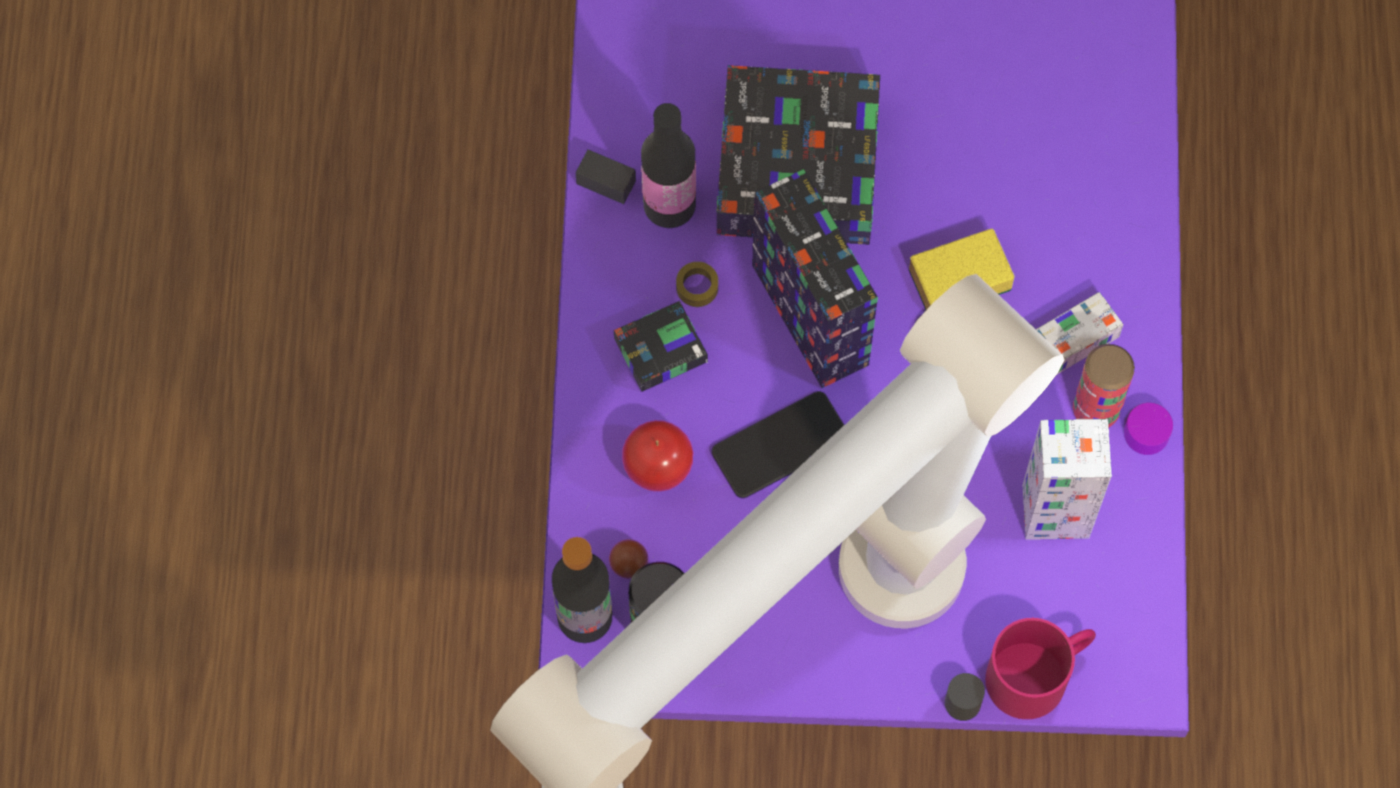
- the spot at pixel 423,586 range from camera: 4.42 metres
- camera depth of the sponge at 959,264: 3.55 metres
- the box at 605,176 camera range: 3.60 metres
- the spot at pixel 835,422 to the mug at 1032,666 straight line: 0.35 metres
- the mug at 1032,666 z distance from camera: 3.42 metres
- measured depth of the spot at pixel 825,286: 3.37 metres
